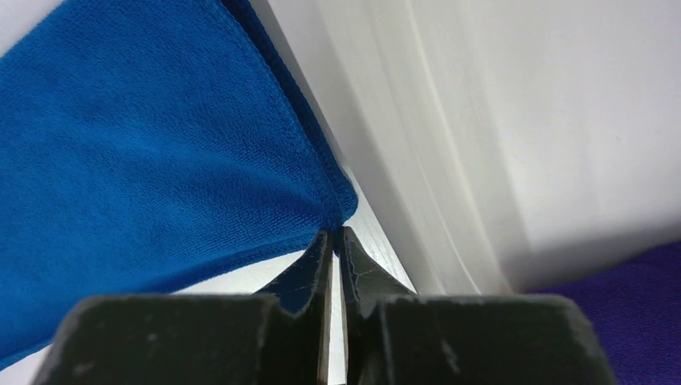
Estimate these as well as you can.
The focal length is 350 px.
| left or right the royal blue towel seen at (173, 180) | Left. |
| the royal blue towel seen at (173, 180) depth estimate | 7 inches. |
